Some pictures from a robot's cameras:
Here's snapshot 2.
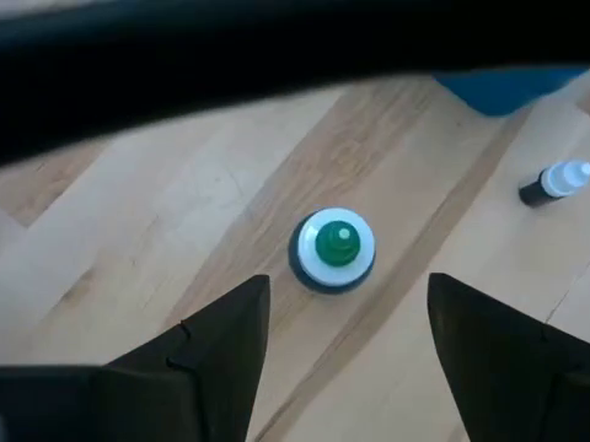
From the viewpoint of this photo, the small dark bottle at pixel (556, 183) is 20.4 cm away.
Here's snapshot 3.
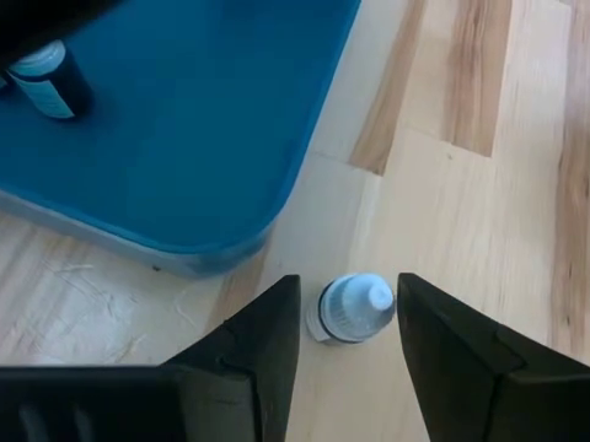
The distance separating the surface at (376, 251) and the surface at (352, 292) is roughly 4.5 cm.
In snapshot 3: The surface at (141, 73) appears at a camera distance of 16.1 cm.
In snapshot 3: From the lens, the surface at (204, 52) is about 16.8 cm away.
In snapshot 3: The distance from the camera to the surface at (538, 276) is 15.4 cm.
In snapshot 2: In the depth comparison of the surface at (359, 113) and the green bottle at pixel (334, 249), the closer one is the green bottle at pixel (334, 249).
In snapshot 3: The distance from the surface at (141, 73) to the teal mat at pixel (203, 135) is 3.8 cm.
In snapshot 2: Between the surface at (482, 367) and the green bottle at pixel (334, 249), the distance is 6.7 cm.
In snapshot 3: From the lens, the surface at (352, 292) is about 10.7 cm away.
